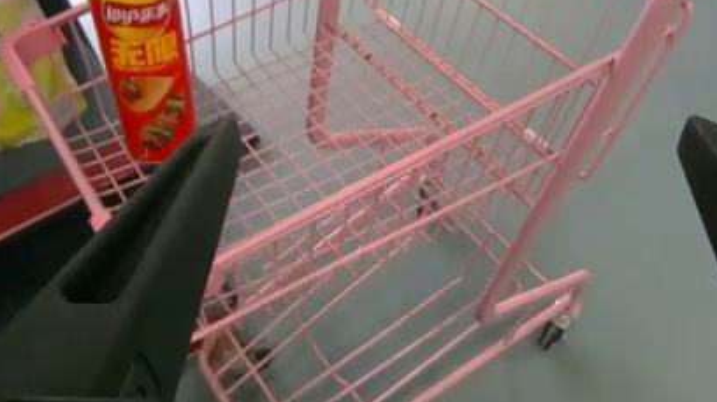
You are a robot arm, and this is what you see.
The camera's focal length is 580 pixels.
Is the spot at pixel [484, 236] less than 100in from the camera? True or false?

True

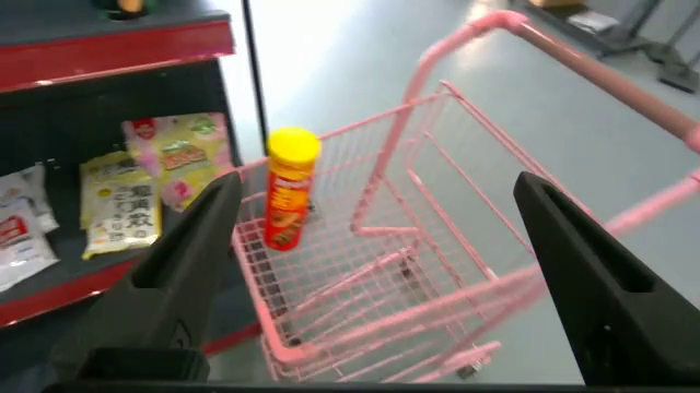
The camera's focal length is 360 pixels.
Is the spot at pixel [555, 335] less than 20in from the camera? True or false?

False

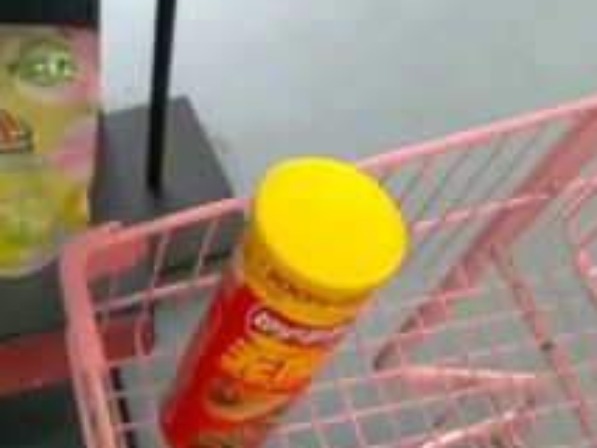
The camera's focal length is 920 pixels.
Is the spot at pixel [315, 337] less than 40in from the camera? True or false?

True

